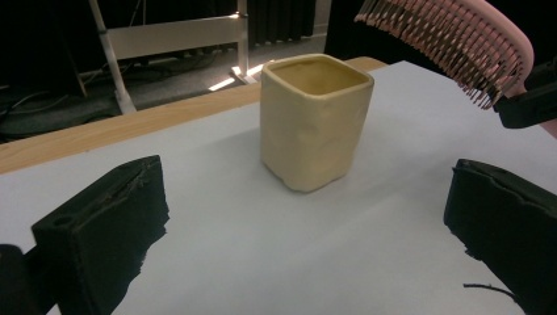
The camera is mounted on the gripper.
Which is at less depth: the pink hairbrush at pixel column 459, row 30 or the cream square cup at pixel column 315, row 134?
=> the pink hairbrush
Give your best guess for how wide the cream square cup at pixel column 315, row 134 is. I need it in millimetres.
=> around 97 mm
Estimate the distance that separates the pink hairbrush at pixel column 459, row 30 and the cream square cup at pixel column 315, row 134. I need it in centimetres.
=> around 12.0 cm
